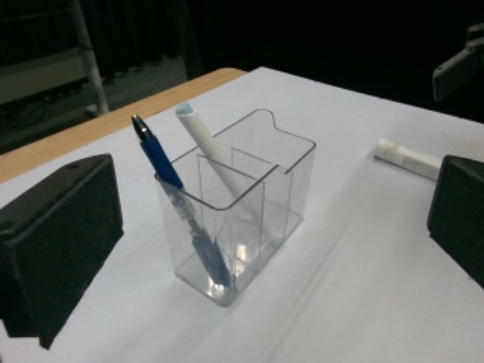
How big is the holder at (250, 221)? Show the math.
True size ≈ 14.8 cm
Opposite edges: (174, 265), (283, 132)
Size in pixels = √((283 − 174)² + (265 − 132)²) = 172 px
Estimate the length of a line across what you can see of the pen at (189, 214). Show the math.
True size ≈ 13.2 cm
Opposite edges: (138, 116), (226, 285)
Size in pixels = √((226 − 138)² + (285 − 116)²) = 191 px
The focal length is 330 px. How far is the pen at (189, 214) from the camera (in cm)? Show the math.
Distance from the camera = focal length × true size / size in pixels = 330 × 13.2 / 191 = 22.8 cm
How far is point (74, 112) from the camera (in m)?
2.036
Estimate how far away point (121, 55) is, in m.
2.387
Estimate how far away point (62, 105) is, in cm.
212.5
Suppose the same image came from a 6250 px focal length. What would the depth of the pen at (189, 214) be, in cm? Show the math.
Distance from the camera = focal length × true size / size in pixels = 6250 × 13.2 / 191 = 431.9 cm
